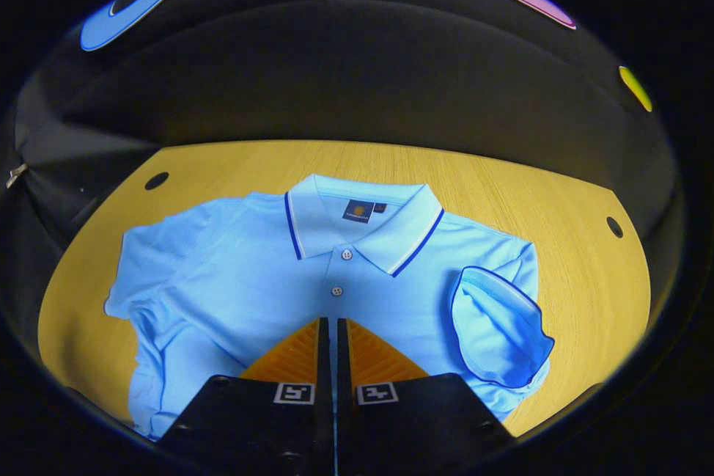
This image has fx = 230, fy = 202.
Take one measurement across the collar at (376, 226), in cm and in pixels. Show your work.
Actual size ~ 15.2 cm
Edges: (287, 219), (433, 232)
Apparent size = sqrt((433 - 287)**2 + (232 - 219)**2) = 147 px
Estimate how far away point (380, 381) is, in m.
0.07
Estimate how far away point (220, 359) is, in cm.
13.7
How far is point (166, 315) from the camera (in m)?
0.16
